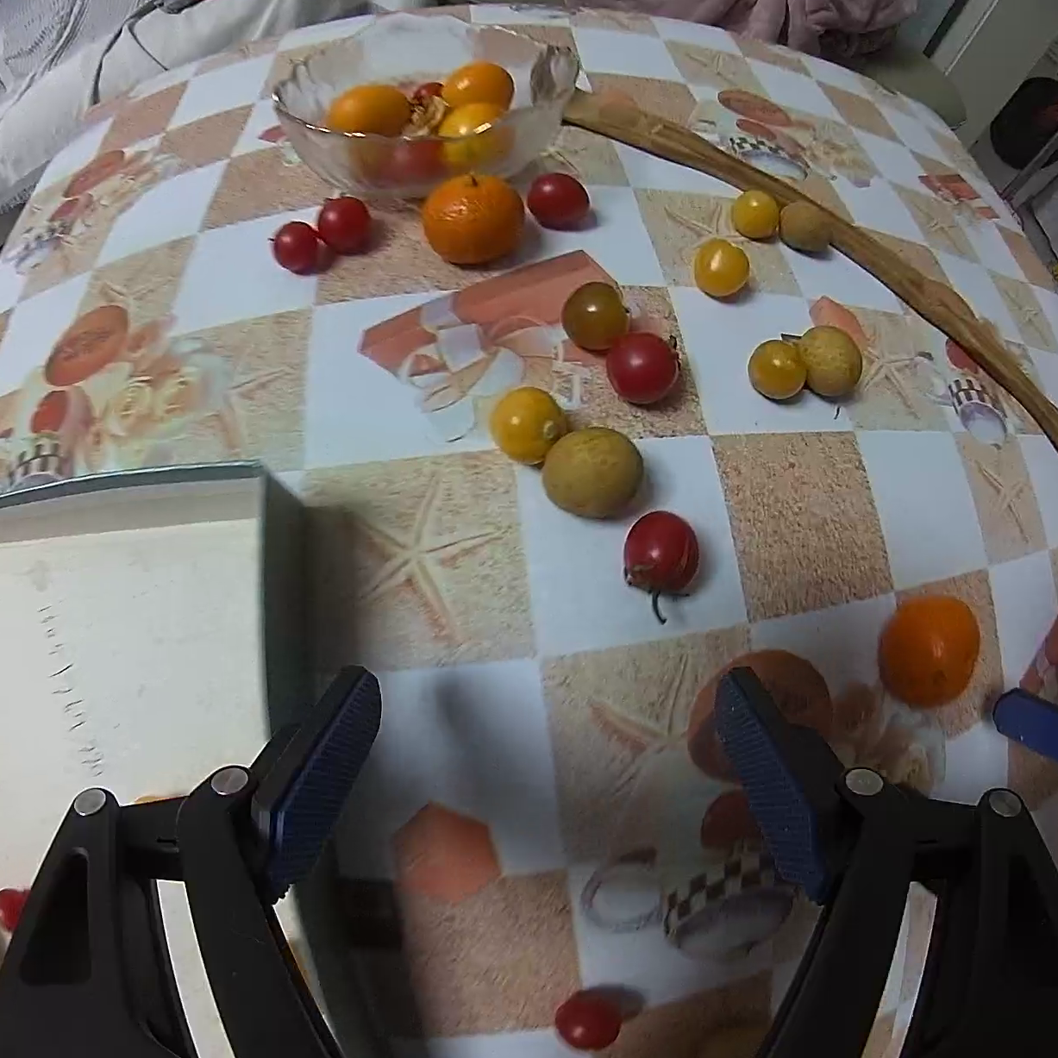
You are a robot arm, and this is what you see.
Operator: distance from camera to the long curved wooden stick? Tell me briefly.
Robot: It's roughly 8.1 inches from the lens.
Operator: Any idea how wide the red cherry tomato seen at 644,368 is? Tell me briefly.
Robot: It measures about 0.9 inches.
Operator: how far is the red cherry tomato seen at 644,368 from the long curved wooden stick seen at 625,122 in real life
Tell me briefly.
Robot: I get 6.4 inches.
